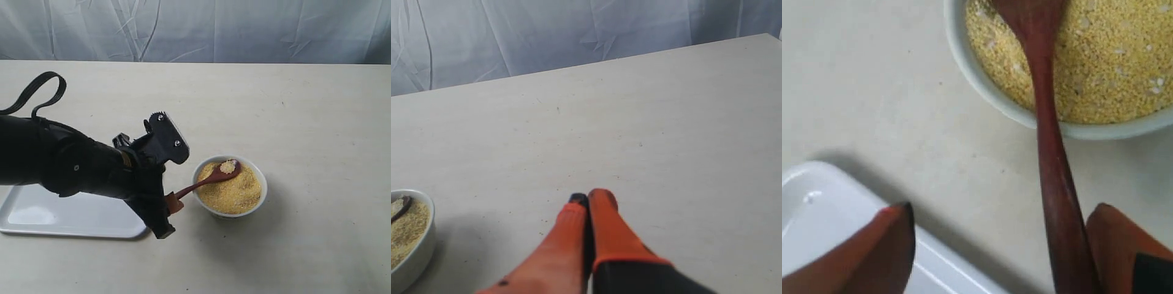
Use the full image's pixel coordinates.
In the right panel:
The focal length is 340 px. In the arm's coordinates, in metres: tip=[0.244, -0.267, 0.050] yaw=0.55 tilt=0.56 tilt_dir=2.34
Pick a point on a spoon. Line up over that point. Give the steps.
Spoon: pixel (1055, 172)
Where the gripper would land: (1019, 218)
Error right in the picture ≈ 0.018 m
Error up in the picture ≈ 0.018 m
Picture right, in the arm's axes = (cos(yaw), sin(yaw)) = (cos(0.55), sin(0.55)) = (0.853, 0.523)
Picture up, in the arm's axes = (-sin(yaw), cos(yaw)) = (-0.523, 0.853)
Move = error right · picture right + error up · picture up = 0.018 · (0.853, 0.523) + 0.018 · (-0.523, 0.853) = (0.006, 0.025) m
Goal = tip + move = (0.244, -0.267) + (0.006, 0.025) = (0.250, -0.242) m
Length of the move = √(0.006² + 0.025²) = 0.026 m
Lined up before moving (within 0.02 m)? 0.026 ≥ 0.02, so no
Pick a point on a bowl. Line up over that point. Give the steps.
Bowl: pixel (989, 88)
Where the gripper would land: (1019, 218)
Error right in the picture ≈ -0.008 m
Error up in the picture ≈ 0.054 m
Picture right, in the arm's axes = (cos(yaw), sin(yaw)) = (cos(0.55), sin(0.55)) = (0.853, 0.523)
Picture up, in the arm's axes = (-sin(yaw), cos(yaw)) = (-0.523, 0.853)
Move = error right · picture right + error up · picture up = -0.008 · (0.853, 0.523) + 0.054 · (-0.523, 0.853) = (-0.035, 0.042) m
Goal = tip + move = (0.244, -0.267) + (-0.035, 0.042) = (0.209, -0.225) m
Length of the move = √((-0.035)² + 0.042²) = 0.055 m
Lined up before moving (within 0.02 m)? 0.055 ≥ 0.02, so no
